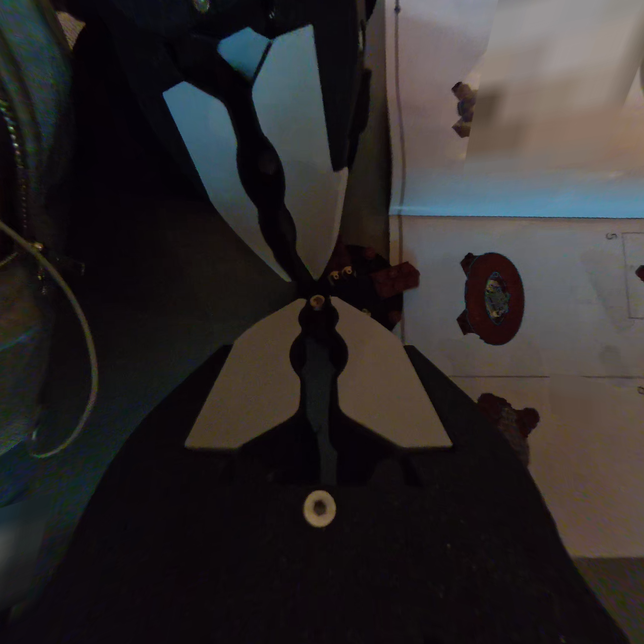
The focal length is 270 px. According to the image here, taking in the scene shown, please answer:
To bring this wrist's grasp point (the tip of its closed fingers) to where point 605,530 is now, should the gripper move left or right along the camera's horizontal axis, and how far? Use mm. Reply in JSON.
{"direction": "right", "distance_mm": 159}

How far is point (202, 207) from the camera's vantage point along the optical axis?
174 millimetres

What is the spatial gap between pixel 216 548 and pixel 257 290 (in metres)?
0.137

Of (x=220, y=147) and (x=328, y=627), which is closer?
(x=328, y=627)

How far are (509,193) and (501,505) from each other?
0.185 meters

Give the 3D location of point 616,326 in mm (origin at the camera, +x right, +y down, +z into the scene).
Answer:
(179, 3, 164)

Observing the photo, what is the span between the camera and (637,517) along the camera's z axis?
15.1cm

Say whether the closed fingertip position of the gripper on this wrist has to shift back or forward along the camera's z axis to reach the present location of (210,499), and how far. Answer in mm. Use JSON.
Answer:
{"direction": "back", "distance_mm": 93}

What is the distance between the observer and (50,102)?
10.6 centimetres

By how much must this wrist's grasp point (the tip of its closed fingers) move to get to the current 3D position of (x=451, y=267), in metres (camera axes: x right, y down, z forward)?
(0.083, -0.024, 0.026)

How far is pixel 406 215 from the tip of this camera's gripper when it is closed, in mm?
86

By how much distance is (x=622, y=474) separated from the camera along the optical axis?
0.504 ft

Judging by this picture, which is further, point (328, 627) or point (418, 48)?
point (418, 48)

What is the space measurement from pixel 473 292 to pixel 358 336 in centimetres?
10.8

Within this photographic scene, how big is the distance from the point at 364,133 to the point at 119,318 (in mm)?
196

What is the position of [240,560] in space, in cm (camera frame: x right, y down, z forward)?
(-1.3, 3.8, 4.3)

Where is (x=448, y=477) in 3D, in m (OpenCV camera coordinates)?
(0.027, 0.033, 0.058)

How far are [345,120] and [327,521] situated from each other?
11.5 cm

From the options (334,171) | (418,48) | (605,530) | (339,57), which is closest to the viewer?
(339,57)

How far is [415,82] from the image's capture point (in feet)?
0.608

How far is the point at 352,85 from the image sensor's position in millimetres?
87

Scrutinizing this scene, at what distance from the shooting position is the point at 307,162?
0.345 ft

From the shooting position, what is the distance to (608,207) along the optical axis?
0.170 metres

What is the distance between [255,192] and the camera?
0.408ft

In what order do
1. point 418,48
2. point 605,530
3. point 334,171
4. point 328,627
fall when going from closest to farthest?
point 328,627 → point 334,171 → point 605,530 → point 418,48

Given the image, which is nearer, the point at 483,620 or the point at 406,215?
the point at 483,620

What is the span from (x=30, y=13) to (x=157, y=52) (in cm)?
4.0
